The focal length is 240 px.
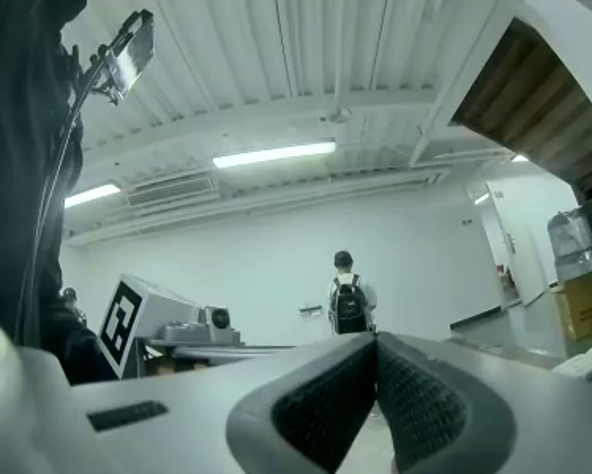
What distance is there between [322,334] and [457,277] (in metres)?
2.062

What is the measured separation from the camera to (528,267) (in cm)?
246.0

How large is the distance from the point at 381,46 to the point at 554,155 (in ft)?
7.568

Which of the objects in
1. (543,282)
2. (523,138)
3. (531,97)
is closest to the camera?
(531,97)

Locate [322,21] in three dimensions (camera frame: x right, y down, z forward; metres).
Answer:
(0.079, -1.521, 1.347)

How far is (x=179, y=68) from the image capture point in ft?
5.477

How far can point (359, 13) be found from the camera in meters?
1.262

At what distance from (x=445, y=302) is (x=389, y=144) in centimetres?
232.2

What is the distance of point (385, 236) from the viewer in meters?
3.221

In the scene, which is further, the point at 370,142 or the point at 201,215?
the point at 201,215

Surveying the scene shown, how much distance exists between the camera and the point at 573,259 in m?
1.225

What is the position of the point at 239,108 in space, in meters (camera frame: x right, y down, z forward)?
(-0.579, -1.166, 2.124)

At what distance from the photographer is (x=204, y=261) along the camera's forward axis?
363.9cm

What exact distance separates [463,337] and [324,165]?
9.590ft

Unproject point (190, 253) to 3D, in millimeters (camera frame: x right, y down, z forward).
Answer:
(-1601, 254, 3713)

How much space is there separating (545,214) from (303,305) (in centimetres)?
444.8

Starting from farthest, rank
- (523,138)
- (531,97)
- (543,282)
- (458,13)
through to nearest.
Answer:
(543,282), (523,138), (531,97), (458,13)

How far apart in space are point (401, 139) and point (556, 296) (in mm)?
2460

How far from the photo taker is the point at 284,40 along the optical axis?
1.502 metres

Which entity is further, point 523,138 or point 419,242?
point 419,242

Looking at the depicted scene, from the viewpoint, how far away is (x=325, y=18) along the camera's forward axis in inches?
52.05

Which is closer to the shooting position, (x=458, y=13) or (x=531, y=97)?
(x=458, y=13)

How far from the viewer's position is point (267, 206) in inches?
143.62
